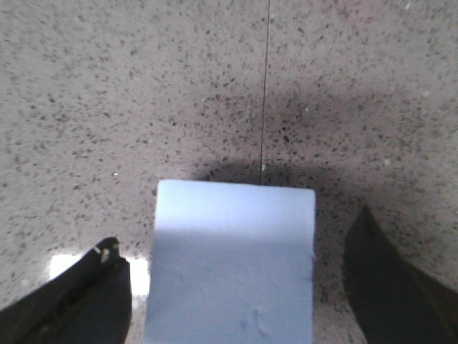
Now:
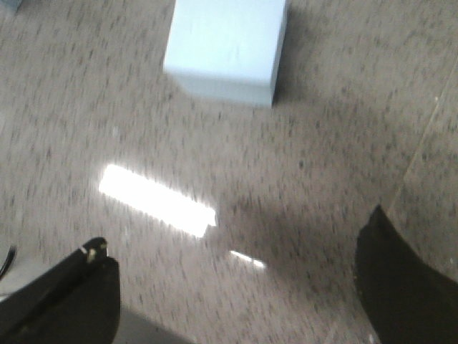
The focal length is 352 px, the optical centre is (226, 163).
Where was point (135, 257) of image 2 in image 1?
out of view
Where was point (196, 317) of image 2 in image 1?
out of view
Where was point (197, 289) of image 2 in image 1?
out of view
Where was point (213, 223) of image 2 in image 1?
out of view
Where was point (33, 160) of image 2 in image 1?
out of view
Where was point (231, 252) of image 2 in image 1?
out of view
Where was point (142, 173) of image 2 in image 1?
out of view
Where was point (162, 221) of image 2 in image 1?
out of view
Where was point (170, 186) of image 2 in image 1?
out of view
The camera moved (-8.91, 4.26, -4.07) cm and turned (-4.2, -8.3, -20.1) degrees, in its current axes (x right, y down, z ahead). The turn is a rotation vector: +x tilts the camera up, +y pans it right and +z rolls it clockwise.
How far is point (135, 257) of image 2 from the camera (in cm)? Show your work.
Same point in image 1: out of view, so can't triangulate
Depth ≈ 24.7 cm
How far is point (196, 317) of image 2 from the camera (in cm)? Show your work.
Same point in image 1: out of view, so can't triangulate
Depth ≈ 23.9 cm
